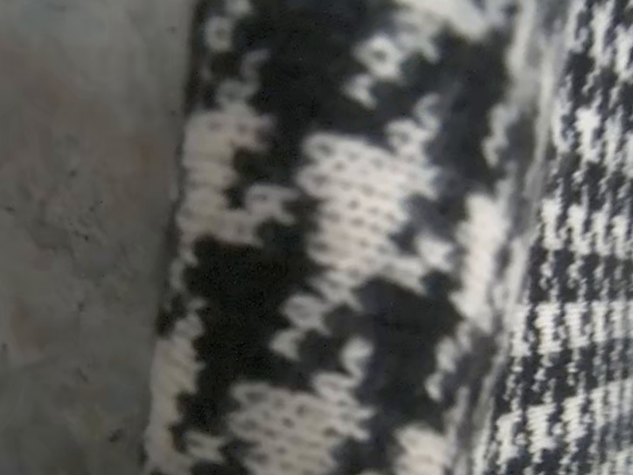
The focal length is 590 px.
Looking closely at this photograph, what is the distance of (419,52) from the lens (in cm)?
6.7

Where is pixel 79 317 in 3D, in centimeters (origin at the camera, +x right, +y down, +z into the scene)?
(-3.8, 1.2, 9.0)

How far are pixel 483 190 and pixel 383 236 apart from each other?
0.045 feet

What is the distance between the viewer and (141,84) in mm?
100

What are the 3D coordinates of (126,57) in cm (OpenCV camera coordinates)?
(-3.1, -2.6, 9.8)

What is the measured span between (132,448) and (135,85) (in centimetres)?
5.7

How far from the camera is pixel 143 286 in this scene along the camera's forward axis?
0.099m

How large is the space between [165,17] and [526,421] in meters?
0.160

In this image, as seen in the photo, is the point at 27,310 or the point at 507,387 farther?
the point at 507,387

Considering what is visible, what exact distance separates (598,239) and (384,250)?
19.1 centimetres

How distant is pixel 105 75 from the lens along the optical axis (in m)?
0.095

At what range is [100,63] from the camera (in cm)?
9.4

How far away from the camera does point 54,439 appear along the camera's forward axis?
0.283 feet

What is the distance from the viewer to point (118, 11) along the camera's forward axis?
0.097m

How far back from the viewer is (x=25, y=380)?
8.3cm
